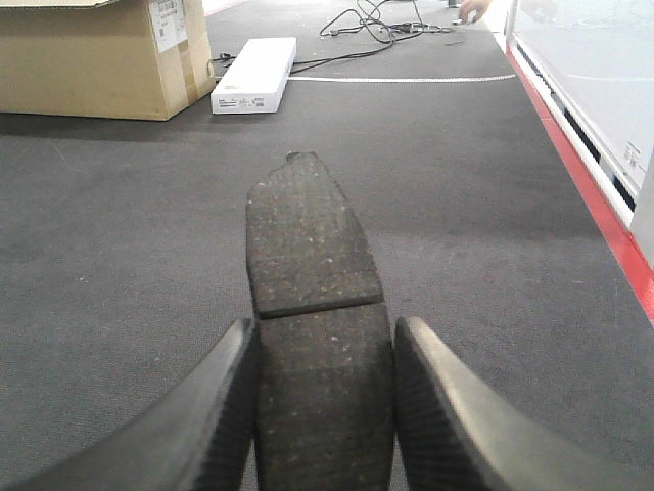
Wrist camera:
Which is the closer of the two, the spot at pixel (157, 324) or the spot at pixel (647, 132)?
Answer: spot at pixel (157, 324)
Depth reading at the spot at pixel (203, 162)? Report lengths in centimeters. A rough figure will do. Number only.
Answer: 88
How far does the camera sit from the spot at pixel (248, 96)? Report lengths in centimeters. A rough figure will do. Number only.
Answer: 108
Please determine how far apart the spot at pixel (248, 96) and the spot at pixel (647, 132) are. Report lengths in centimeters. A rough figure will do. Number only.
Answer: 73
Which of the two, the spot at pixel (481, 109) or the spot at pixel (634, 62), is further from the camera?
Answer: spot at pixel (481, 109)
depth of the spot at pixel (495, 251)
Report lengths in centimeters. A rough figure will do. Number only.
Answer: 61
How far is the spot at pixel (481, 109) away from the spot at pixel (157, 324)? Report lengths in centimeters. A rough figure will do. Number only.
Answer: 80
